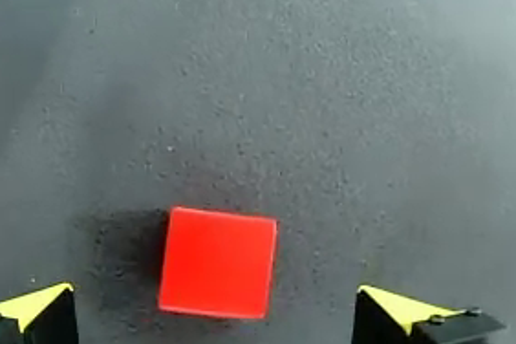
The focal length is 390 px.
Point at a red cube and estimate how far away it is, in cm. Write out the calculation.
Location: (218, 262)
Endpoints: (164, 258), (273, 271)
Apparent size = √((273 − 164)² + (271 − 258)²) = 110 px
Real size ≈ 3.1 cm
Distance from the camera = focal length × real size ÷ apparent size = 390 × 3.1 ÷ 110 = 11.0 cm
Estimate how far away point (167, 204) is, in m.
0.133
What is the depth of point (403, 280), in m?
0.140
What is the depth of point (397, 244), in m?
0.142
